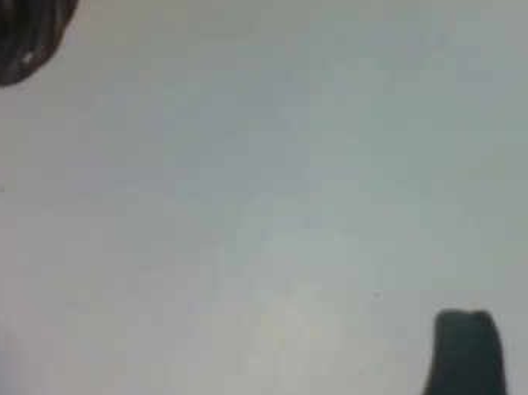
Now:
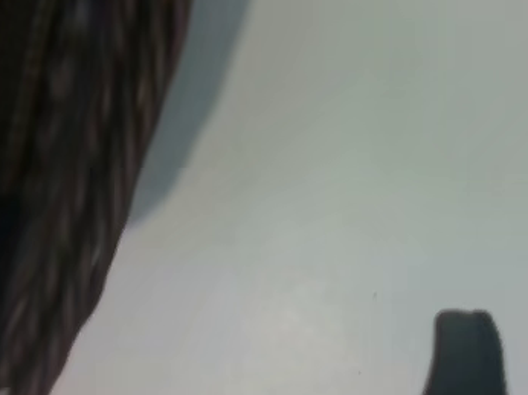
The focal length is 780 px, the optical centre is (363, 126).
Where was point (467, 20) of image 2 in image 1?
[466, 21]
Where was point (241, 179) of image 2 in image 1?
[241, 180]
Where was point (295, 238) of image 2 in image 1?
[295, 239]
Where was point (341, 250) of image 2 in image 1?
[340, 251]
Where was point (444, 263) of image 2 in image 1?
[444, 263]
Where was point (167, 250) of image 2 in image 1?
[167, 251]
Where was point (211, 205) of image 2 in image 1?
[211, 206]
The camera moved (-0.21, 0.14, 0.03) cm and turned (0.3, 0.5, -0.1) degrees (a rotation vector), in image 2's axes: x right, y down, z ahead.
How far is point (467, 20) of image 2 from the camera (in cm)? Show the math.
Same point in image 1: (466, 21)
Lens distortion: small
With the camera's turn undone = (466, 21) rotated by (-0.3, -0.5, 0.1) degrees = (459, 25)
Parallax in x = 459 − 467 = -8 px, too small to triangulate
Estimated depth ≈ 22.6 cm
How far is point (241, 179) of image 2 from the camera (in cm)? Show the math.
Same point in image 1: (241, 180)
Lens distortion: small
With the camera's turn undone = (241, 180) rotated by (-0.3, -0.5, 0.1) degrees = (234, 184)
Parallax in x = 234 − 241 = -7 px, too small to triangulate
Estimated depth ≈ 23.2 cm
